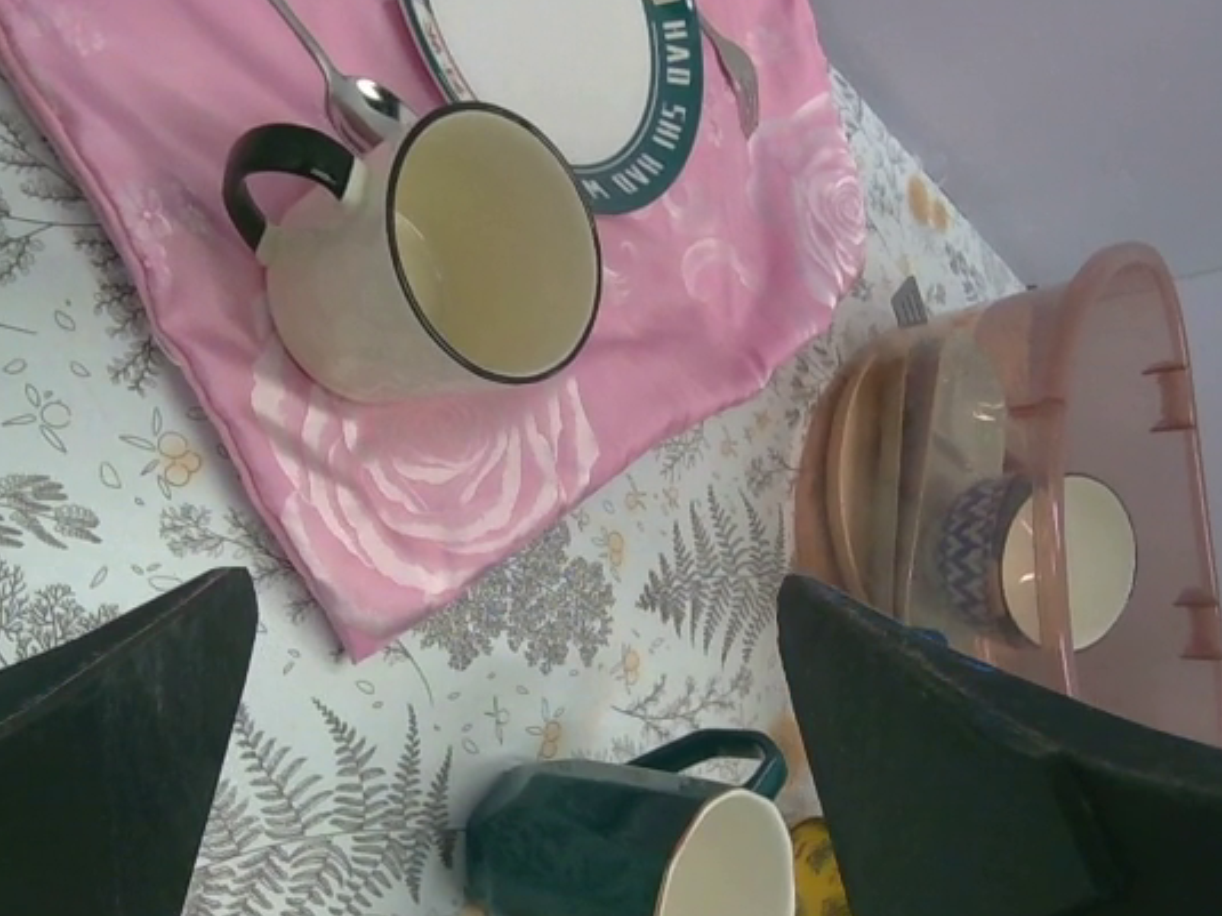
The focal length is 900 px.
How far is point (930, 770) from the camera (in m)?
0.09
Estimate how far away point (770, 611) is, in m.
0.53
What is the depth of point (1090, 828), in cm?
6.8
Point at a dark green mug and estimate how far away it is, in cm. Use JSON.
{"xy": [638, 876], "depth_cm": 28.9}
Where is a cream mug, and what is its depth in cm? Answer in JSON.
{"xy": [439, 270], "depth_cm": 34.6}
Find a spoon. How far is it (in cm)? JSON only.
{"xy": [364, 110], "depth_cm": 34.0}
